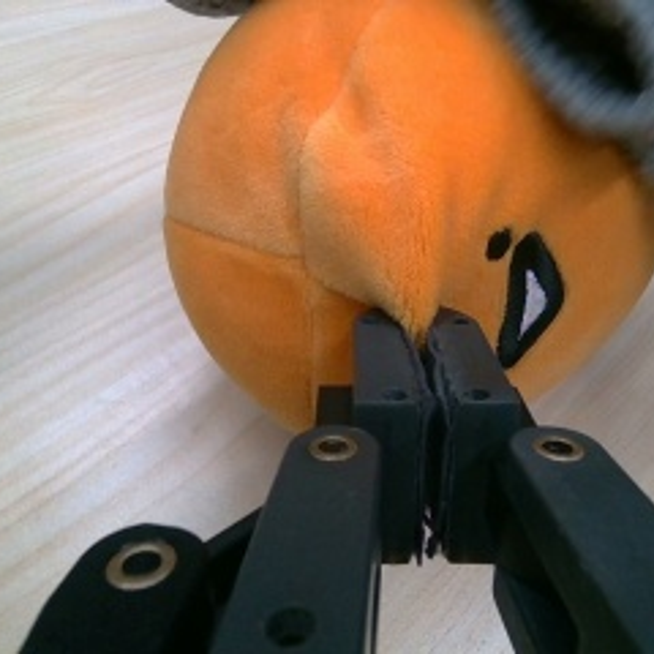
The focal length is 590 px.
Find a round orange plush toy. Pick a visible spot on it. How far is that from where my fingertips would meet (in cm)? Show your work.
Where the fingertips would meet: at (410, 366), depth: about 11.4 cm
Round orange plush toy: at (385, 183), depth: about 8.7 cm
Forward = object depth - fingertip depth = 8.7 - 11.4 = -2.7 cm
Right of the fingertips: about -0.6 cm
Down from the fingertips: about -2.8 cm
Total distance = sqrt(forward^2 + right^2 + down^2) = sqrt((-2.7)^2 + (-0.6)^2 + (-2.8)^2) = 3.9 cm
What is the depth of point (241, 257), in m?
0.096
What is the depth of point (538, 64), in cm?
9.6
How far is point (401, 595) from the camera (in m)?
0.150
